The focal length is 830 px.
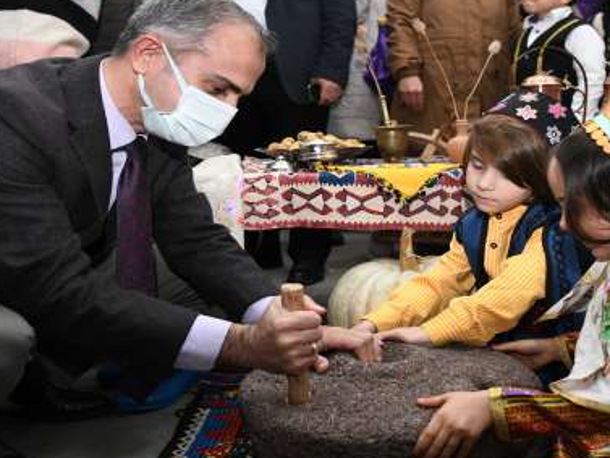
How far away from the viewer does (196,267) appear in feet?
8.64

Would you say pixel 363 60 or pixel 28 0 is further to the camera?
pixel 363 60

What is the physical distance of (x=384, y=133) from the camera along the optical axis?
397 centimetres

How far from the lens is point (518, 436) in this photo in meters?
1.75

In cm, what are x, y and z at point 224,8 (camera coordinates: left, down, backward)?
(21, -59, -223)

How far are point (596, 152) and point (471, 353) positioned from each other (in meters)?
0.70

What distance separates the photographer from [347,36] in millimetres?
4802

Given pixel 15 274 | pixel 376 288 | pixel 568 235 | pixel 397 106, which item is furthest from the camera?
pixel 397 106

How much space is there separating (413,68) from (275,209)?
1.46 m

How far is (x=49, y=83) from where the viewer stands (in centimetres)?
227

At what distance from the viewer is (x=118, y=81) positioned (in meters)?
2.29

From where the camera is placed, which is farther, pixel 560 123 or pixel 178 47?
pixel 560 123

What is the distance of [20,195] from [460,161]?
6.67 ft

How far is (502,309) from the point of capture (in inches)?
94.8

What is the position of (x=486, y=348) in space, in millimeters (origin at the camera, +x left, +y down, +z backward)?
(-512, 339, -2307)

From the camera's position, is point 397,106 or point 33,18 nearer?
point 33,18

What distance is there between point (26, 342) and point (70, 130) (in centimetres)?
55

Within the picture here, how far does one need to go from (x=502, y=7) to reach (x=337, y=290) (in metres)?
2.21

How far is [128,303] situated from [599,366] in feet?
3.62

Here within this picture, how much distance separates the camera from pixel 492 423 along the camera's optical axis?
1764 mm

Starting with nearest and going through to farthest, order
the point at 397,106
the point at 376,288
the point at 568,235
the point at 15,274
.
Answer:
1. the point at 15,274
2. the point at 568,235
3. the point at 376,288
4. the point at 397,106

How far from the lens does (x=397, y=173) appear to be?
11.5 ft

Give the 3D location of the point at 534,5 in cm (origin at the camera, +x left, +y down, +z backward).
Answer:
(-129, -125, -454)
